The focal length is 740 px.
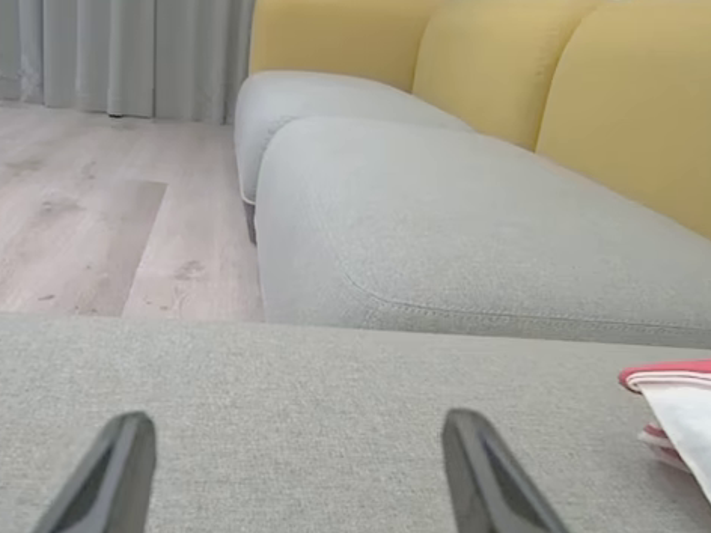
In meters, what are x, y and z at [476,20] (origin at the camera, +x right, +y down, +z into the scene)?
(0.348, -0.708, 2.309)

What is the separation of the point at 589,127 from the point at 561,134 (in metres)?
0.121

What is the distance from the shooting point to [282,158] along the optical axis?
4.501ft

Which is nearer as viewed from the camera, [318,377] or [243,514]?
[243,514]

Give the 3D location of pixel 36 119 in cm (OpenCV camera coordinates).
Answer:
(-136.2, -62.7, 316.5)

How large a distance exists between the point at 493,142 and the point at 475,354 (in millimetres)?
1201

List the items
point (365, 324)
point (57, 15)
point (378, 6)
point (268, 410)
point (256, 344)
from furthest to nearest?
point (57, 15) → point (378, 6) → point (365, 324) → point (256, 344) → point (268, 410)

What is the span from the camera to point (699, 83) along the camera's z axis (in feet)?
3.993

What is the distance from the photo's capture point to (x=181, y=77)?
144.32 inches

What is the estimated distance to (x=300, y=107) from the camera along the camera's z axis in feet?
6.029

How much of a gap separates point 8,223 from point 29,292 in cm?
46.9

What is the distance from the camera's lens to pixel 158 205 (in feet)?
7.030

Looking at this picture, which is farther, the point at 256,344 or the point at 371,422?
the point at 256,344

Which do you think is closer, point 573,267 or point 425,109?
point 573,267

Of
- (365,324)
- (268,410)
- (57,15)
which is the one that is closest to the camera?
(268,410)

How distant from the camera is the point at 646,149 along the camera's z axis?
1320mm

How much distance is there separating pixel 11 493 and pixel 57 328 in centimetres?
16.4

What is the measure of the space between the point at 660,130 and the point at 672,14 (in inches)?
9.03

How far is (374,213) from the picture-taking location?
0.871 m

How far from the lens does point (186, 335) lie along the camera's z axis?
424 mm

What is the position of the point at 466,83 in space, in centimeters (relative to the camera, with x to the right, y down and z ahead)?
(31.9, -52.6, 229.2)

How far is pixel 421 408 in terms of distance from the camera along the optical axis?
1.205 ft

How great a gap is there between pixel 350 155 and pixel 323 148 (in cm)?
11.0
